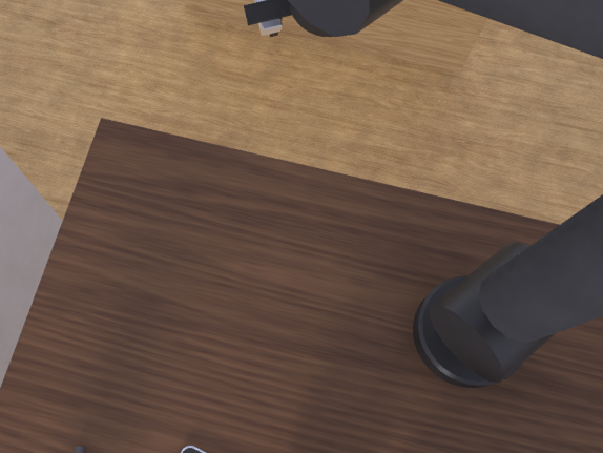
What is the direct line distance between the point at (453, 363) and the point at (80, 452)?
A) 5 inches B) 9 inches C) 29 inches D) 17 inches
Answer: D
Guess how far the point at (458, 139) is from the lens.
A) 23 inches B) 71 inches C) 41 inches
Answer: B
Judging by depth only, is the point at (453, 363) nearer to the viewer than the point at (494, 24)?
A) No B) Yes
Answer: B
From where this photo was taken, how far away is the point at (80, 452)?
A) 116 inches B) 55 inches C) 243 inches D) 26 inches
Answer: D
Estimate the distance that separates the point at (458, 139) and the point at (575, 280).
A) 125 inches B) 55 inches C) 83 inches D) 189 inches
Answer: B
